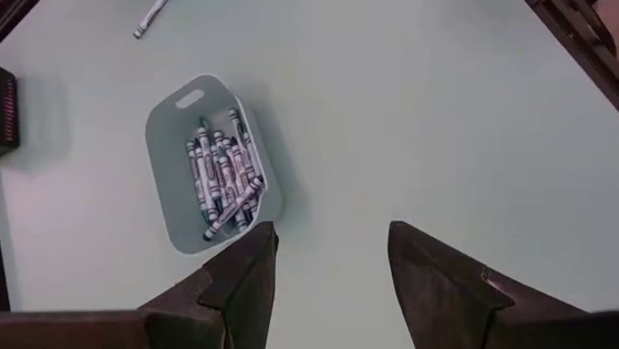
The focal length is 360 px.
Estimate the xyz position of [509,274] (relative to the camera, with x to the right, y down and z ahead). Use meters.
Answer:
(0.142, 0.071, 0.257)

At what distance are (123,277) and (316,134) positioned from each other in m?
0.28

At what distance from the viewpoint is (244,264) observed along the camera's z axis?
7.6 centimetres

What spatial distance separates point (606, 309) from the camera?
9.32 inches

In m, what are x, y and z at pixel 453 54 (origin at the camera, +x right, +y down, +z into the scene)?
(0.119, -0.099, 0.299)

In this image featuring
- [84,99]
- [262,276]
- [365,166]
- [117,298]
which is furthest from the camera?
[84,99]

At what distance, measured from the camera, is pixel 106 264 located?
427mm

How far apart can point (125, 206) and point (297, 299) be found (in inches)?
9.87

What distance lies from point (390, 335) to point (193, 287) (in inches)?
10.00

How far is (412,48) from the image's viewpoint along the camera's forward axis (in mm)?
314

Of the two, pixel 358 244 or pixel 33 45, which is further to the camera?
pixel 33 45

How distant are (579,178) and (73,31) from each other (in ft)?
2.09

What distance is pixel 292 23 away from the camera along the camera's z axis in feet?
1.20

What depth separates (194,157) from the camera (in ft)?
1.24

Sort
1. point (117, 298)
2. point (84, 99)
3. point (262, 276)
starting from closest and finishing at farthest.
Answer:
point (262, 276)
point (117, 298)
point (84, 99)

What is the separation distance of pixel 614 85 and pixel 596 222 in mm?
95

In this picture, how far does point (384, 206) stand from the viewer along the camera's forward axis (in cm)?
30.1

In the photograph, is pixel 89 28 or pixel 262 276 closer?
pixel 262 276

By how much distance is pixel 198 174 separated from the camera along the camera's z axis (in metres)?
0.37

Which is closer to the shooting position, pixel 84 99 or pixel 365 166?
pixel 365 166

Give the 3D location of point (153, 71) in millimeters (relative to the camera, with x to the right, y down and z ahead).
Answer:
(-194, -128, 439)

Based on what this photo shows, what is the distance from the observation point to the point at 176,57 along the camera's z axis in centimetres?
42.6

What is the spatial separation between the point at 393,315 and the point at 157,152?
264 mm
